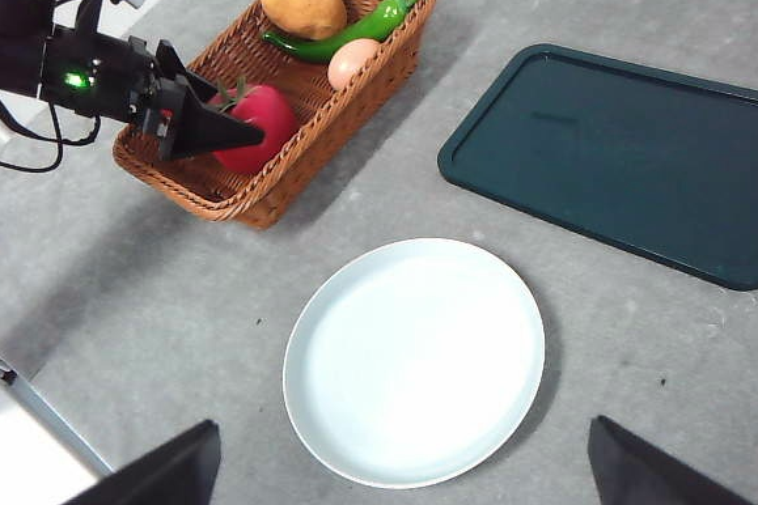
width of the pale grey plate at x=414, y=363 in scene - 18.4cm
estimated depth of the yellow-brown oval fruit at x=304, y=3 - 55.6cm
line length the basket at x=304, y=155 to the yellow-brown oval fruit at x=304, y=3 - 16.6cm
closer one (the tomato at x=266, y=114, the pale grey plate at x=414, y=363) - the pale grey plate
